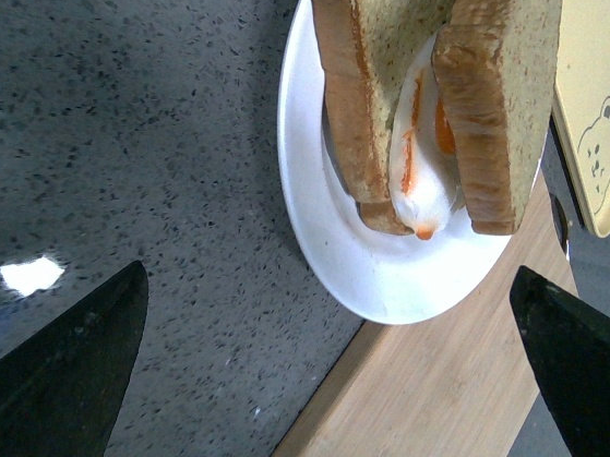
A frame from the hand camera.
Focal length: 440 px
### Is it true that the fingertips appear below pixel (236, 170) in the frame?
Yes.

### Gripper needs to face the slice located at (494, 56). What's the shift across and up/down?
In the plane normal to the approach direction, the tool must move to align with the slice located at (494, 56) by 4.5 centimetres to the right and 4.3 centimetres up.

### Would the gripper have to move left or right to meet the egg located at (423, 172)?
The egg located at (423, 172) is positioned to the gripper's right.

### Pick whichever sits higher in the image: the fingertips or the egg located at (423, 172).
In the image, the egg located at (423, 172) appears higher than the fingertips.

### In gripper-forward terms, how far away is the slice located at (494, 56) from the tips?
The along-axis distance from the fingertips to the slice located at (494, 56) works out to 4.0 centimetres.

